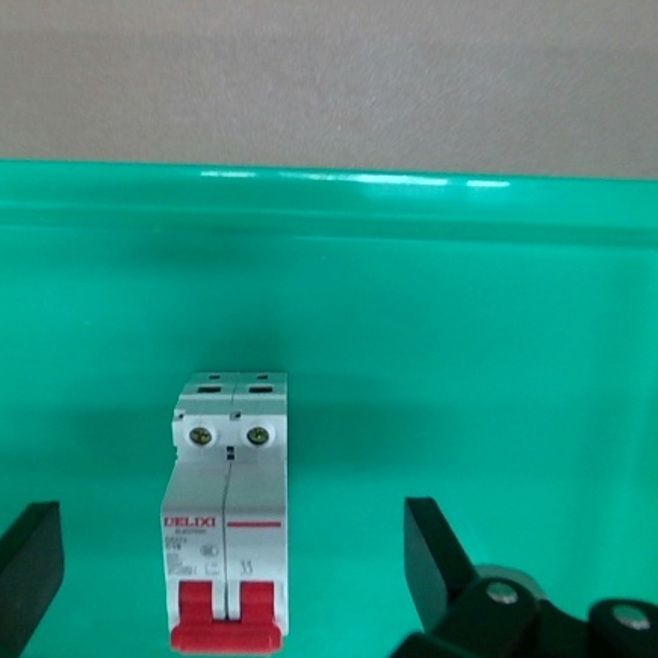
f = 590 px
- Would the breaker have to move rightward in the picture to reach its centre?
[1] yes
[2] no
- 1
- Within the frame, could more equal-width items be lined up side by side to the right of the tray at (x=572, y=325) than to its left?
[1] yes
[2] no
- 2
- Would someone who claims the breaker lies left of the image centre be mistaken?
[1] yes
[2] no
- 2
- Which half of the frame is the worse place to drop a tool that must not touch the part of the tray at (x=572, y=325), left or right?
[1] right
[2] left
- 1
